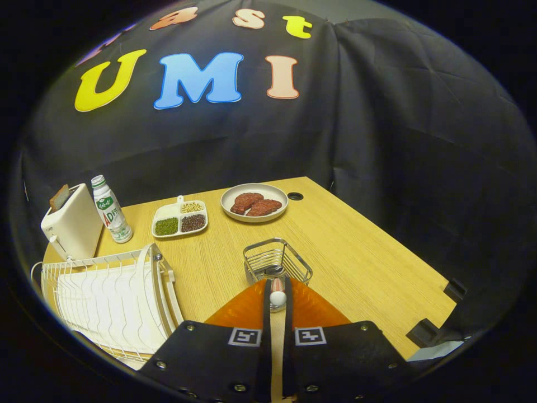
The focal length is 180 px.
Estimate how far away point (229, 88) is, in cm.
56.9
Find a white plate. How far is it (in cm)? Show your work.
Location: (272, 193)
Edge pixels: (221, 202), (287, 202)
Size in pixels = 287 - 221 = 66 px
Actual size: about 19.1 cm
Distance = focal length * actual size / size in pixels = 180 * 19.1 / 66 = 52.1 cm
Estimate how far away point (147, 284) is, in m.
0.231
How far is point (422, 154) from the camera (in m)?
0.564
